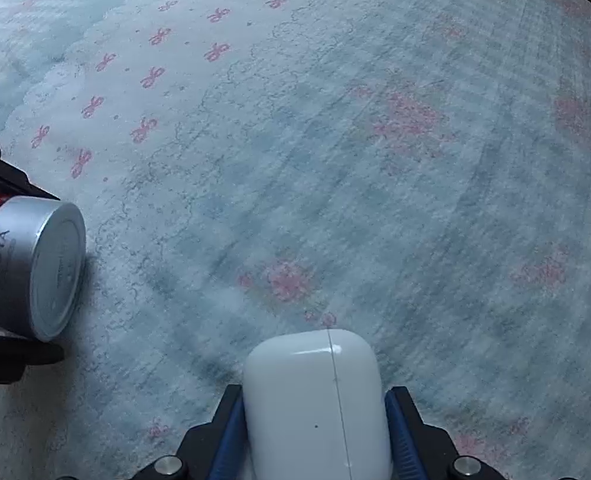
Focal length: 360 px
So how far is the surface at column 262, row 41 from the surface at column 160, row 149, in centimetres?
9.7 centimetres.
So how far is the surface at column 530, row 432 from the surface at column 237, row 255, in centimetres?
14.9 centimetres.
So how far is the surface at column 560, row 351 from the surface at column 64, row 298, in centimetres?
22.0 centimetres.
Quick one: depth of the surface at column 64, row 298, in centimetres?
12.9 centimetres.
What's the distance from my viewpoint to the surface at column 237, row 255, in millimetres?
152 millimetres.
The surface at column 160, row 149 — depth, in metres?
0.177 metres.
